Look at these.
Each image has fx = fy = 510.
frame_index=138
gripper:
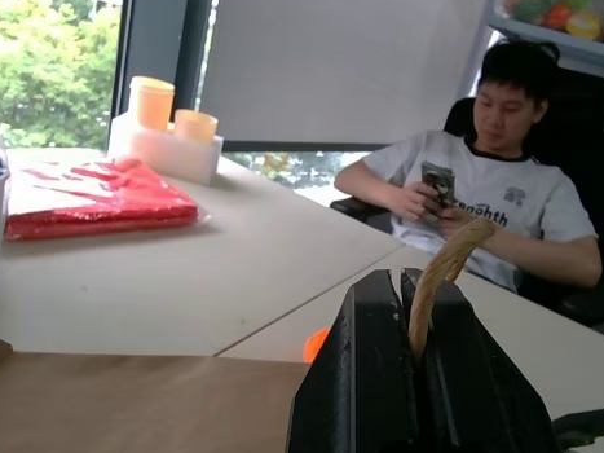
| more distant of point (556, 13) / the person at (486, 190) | Point (556, 13). |
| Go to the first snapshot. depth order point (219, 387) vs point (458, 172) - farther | Point (458, 172). |
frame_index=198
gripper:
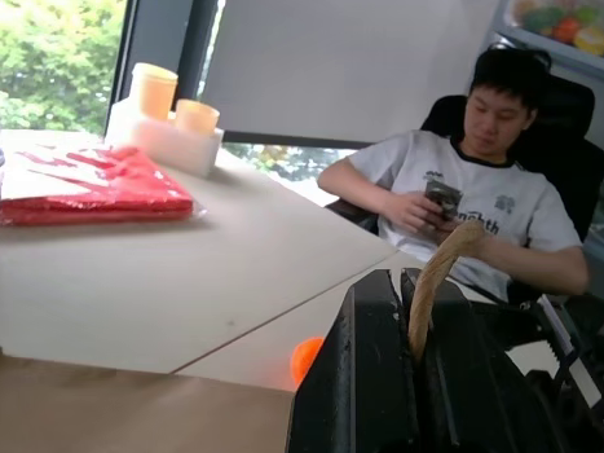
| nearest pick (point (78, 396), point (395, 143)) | Point (78, 396). |
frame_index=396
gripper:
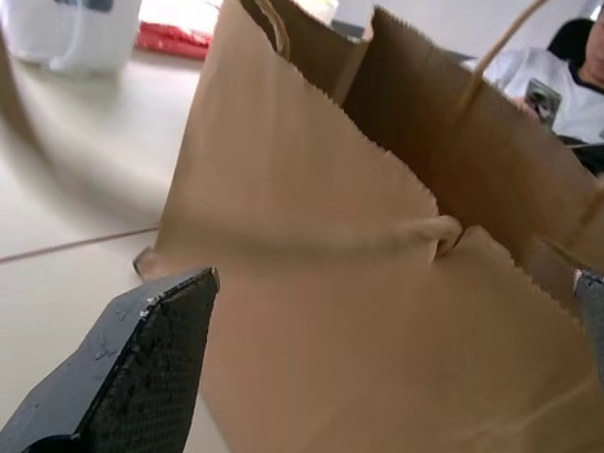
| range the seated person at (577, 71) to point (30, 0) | 39.1 in. |
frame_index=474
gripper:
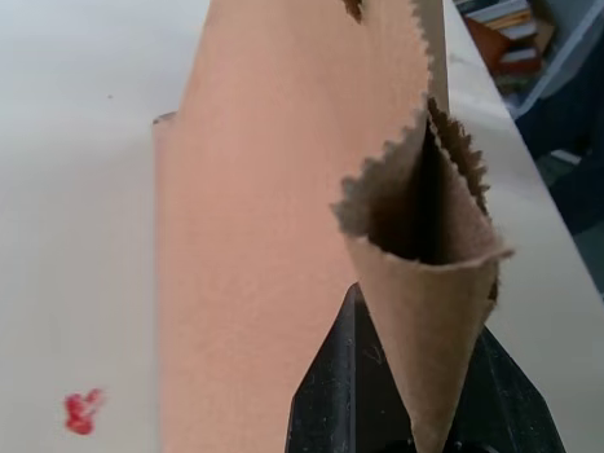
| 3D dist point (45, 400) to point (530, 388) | 5.7 in. |
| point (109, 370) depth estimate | 6.6 in. |
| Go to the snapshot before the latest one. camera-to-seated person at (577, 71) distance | 39.8 in. |
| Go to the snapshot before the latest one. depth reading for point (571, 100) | 38.7 in. |
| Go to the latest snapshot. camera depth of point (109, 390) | 6.5 in. |
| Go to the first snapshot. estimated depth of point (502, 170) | 42.7 in. |
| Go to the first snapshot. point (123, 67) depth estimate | 40.2 in. |
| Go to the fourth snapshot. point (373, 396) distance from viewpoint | 2.4 in. |
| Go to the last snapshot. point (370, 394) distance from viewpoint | 2.5 in. |
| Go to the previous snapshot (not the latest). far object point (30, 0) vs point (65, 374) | Point (30, 0). |
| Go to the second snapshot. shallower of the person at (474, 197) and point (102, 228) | Point (102, 228). |
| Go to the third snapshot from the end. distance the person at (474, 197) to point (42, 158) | 31.2 in. |
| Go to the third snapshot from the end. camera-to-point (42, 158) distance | 23.2 in. |
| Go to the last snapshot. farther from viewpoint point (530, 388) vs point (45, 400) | Point (45, 400). |
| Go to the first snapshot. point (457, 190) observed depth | 42.6 in. |
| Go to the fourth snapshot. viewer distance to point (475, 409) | 2.4 in. |
